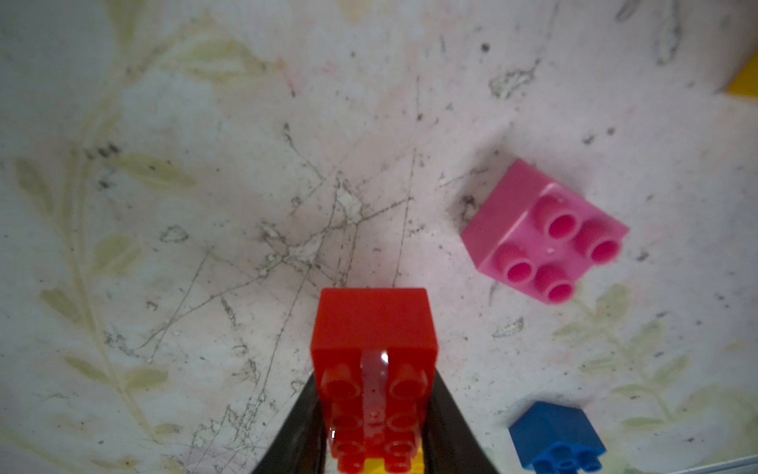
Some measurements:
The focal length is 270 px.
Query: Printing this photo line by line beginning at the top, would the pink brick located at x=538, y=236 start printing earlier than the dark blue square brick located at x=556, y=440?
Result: yes
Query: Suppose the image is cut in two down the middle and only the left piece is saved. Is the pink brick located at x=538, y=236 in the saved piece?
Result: no
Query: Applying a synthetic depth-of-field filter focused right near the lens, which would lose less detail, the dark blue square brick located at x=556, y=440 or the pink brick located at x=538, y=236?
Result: the pink brick
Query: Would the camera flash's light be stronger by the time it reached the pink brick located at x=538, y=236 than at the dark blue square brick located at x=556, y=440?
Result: yes
